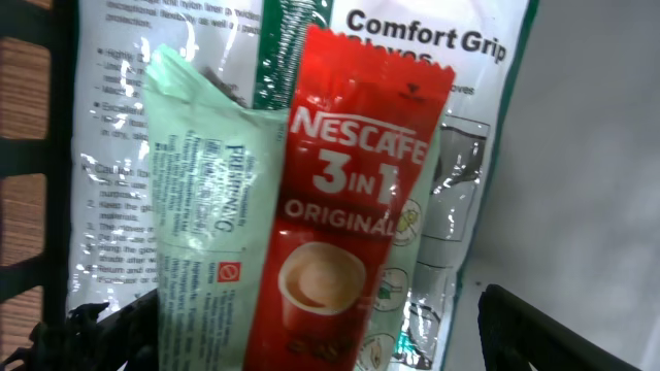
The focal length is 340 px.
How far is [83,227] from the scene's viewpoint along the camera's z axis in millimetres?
102

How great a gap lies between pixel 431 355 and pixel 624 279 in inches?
3.01

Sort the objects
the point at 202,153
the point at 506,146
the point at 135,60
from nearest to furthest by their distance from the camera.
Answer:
the point at 202,153 < the point at 135,60 < the point at 506,146

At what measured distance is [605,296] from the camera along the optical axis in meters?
0.121

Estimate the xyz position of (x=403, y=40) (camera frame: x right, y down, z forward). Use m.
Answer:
(0.020, -0.040, 0.093)

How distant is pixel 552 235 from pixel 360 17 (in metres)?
0.099

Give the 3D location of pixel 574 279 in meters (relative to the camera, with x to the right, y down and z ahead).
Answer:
(0.088, 0.034, 0.120)

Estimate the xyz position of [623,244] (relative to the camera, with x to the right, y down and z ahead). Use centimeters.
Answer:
(10.5, 2.1, 11.9)

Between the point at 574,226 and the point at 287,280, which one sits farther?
the point at 574,226

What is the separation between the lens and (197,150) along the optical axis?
0.072 metres

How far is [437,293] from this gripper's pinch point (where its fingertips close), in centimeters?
3.9

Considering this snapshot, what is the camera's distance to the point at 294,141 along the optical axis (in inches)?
3.06

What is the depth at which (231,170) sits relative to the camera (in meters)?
0.072

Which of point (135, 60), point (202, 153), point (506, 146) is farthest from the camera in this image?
point (506, 146)

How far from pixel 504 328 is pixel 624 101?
9.0 centimetres

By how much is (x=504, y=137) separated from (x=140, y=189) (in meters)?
0.118

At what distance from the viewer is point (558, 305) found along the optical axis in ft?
0.396

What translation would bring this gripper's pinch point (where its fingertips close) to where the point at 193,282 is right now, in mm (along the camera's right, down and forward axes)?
(-30, -12, -21)

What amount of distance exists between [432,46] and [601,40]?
0.060 metres

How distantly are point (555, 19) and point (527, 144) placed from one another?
0.131 feet

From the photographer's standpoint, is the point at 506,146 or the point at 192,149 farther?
the point at 506,146

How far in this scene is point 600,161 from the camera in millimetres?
114

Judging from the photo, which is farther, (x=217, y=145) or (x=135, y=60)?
(x=135, y=60)

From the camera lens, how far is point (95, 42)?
3.61 inches

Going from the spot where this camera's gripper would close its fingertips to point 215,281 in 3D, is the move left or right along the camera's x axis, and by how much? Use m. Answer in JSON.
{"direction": "left", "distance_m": 0.025}

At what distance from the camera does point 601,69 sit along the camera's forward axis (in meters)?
0.108

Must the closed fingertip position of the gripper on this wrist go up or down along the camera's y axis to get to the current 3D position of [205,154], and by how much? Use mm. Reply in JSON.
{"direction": "up", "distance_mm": 41}
